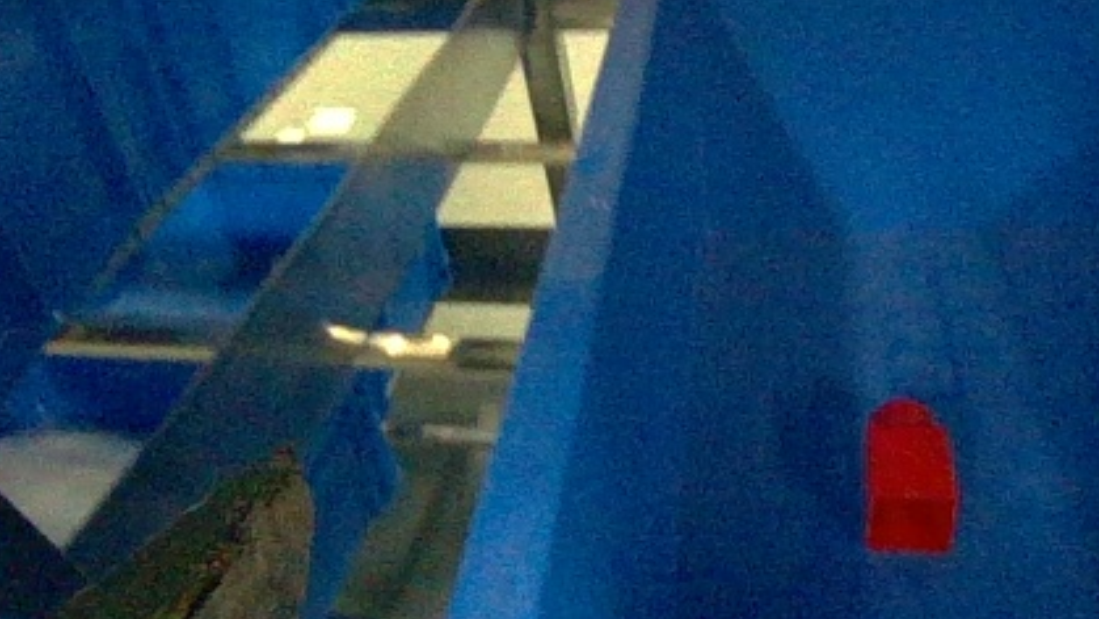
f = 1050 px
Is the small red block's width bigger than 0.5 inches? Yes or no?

Yes.

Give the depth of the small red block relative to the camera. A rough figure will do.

About 16 inches.

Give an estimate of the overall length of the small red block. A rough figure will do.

About 2 inches.

